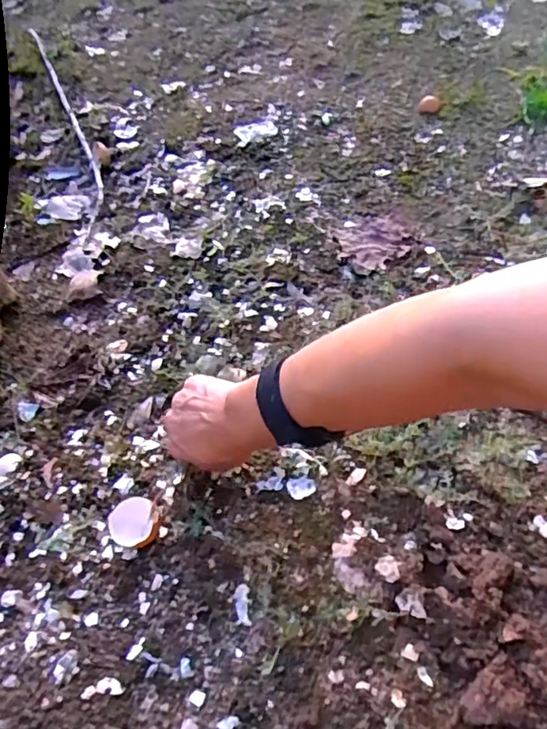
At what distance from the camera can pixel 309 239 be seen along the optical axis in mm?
806

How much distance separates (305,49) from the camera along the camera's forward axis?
121.7 centimetres

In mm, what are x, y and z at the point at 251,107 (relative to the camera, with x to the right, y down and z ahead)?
(-42, -492, 1075)

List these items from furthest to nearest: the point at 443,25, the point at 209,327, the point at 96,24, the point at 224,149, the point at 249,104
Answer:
the point at 96,24
the point at 443,25
the point at 249,104
the point at 224,149
the point at 209,327

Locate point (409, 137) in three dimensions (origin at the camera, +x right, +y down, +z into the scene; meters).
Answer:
(0.231, -0.384, 0.949)

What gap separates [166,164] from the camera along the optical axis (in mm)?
974

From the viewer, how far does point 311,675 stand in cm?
45.0

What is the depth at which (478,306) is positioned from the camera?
26.1 centimetres

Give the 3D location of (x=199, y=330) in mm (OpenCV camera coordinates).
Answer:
(-93, -43, 707)

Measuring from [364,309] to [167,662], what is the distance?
1.477ft

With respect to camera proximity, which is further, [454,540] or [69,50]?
[69,50]

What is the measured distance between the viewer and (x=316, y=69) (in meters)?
1.14

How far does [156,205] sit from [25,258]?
21.7 cm

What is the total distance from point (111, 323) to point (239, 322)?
0.18 metres

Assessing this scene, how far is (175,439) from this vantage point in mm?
499

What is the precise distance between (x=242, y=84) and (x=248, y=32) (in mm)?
234

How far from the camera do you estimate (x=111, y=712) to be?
0.45 metres

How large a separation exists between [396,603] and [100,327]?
1.655 feet

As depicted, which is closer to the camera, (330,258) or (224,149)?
(330,258)

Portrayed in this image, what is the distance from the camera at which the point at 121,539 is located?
527 millimetres

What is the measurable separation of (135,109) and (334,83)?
0.40m

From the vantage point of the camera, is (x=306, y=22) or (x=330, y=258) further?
(x=306, y=22)

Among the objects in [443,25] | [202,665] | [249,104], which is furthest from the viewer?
[443,25]
